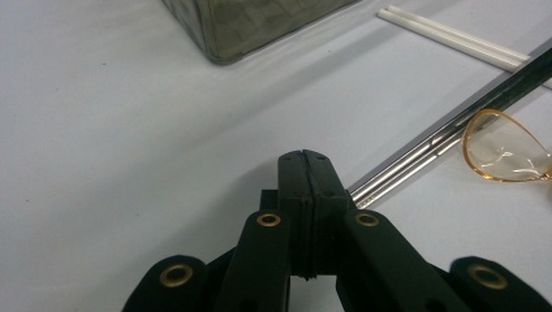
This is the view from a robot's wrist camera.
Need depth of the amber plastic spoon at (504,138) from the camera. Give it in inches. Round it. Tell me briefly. Its depth is about 5 inches.
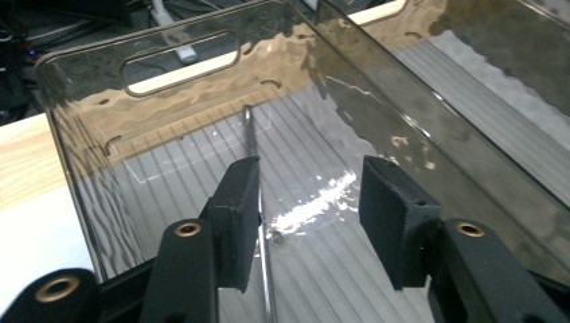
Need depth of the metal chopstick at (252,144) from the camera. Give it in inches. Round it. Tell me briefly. Its depth is about 9 inches.
